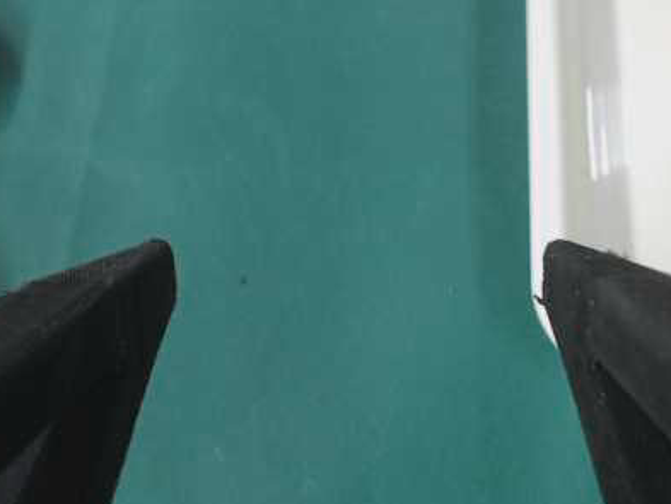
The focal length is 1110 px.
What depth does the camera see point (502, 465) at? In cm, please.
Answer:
Depth: 32 centimeters.
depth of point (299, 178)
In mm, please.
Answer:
367 millimeters.
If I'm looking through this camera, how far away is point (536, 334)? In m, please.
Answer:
It's about 0.34 meters away.
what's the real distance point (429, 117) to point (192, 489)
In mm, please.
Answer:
About 150 millimeters apart.
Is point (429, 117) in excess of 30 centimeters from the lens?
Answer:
yep
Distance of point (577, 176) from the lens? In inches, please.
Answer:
14 inches, roughly.
